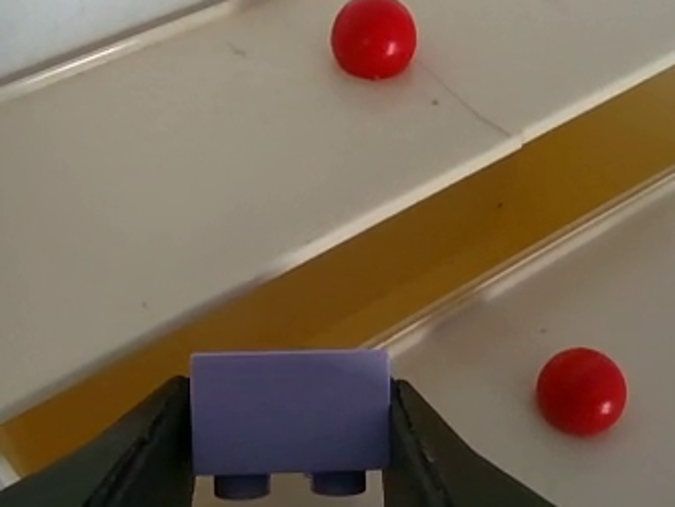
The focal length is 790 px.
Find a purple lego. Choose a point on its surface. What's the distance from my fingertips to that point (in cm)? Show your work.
Where the fingertips would meet: pixel (286, 381), depth ≈ 14.9 cm
Purple lego: pixel (271, 411), depth ≈ 12.6 cm
Forward = object depth - fingertip depth = 12.6 - 14.9 = -2.3 cm
Right of the fingertips ≈ -0.1 cm
Down from the fingertips ≈ 0.2 cm
Straight-line distance = sqrt(forward^2 + right^2 + down^2) = sqrt((-2.3)^2 + (-0.1)^2 + 0.2^2) = 2.3 cm
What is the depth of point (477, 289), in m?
0.195
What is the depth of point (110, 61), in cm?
17.6
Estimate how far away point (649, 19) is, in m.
0.188
